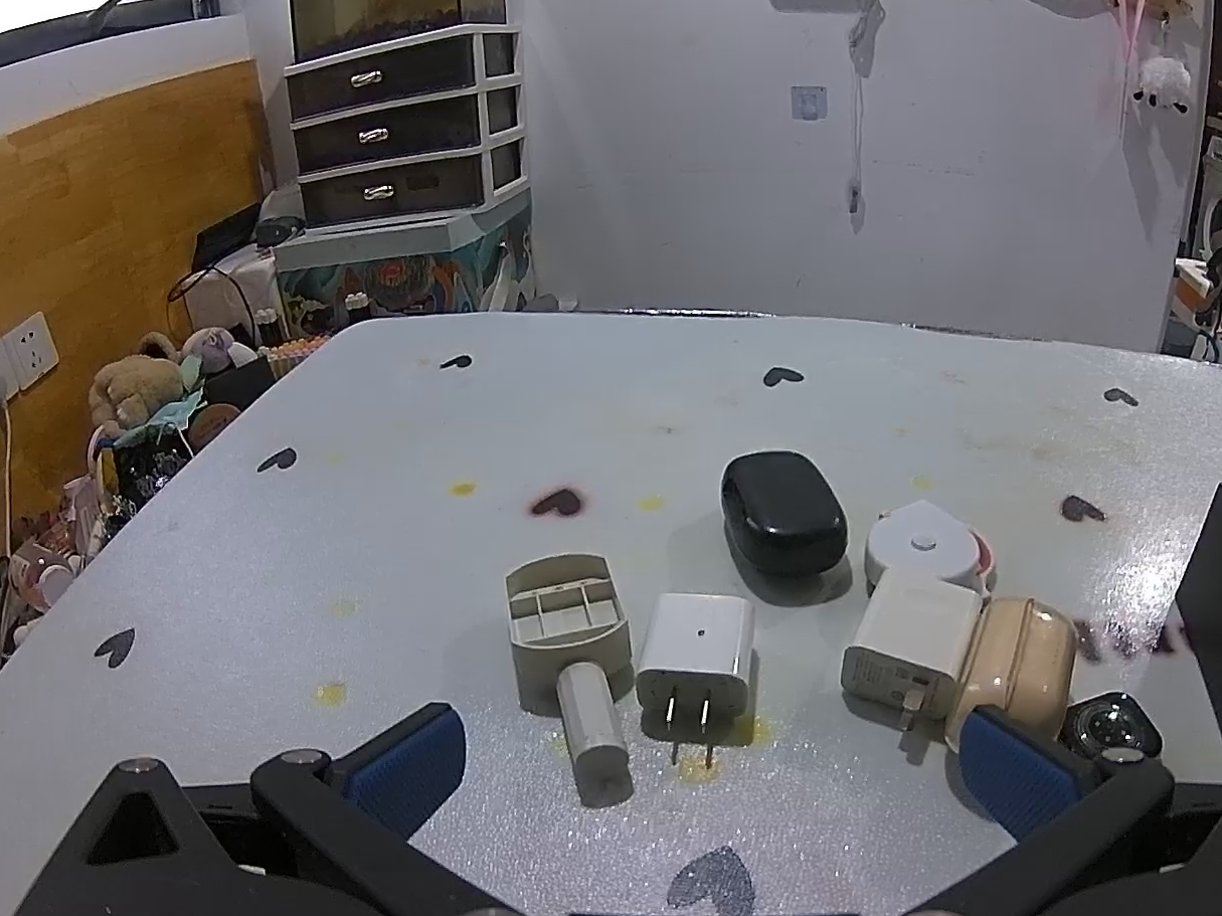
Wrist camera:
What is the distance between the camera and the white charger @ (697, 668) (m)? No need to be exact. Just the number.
0.27
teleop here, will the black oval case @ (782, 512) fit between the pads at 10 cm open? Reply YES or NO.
YES
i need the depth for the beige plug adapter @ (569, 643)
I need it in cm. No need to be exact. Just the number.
29
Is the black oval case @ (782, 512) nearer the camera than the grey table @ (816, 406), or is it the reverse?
black oval case
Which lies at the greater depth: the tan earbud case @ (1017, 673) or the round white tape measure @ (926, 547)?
round white tape measure
